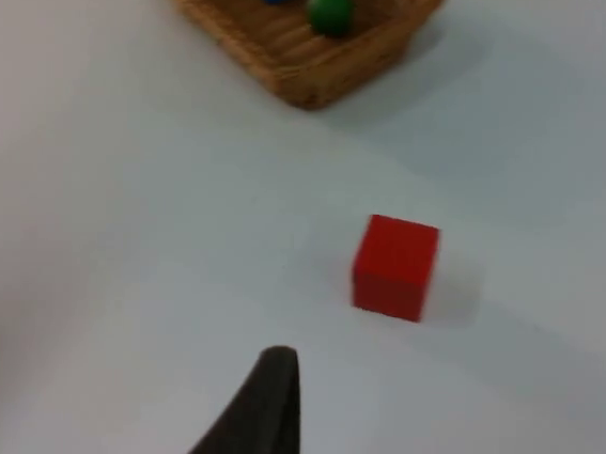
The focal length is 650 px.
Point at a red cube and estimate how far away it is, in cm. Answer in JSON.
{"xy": [398, 250], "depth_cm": 42.5}
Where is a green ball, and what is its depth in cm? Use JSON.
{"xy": [329, 5], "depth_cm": 61.1}
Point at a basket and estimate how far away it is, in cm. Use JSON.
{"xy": [308, 68], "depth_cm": 52.5}
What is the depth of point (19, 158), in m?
0.56
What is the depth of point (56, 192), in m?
0.54
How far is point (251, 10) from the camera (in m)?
0.67
